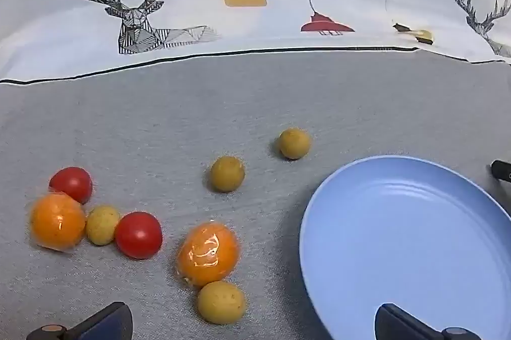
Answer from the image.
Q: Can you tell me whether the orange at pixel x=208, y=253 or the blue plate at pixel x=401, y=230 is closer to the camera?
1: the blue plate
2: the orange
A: 2
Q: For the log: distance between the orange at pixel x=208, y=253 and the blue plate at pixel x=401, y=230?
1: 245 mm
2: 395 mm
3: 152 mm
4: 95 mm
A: 3
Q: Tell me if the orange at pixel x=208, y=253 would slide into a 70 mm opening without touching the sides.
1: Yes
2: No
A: 1
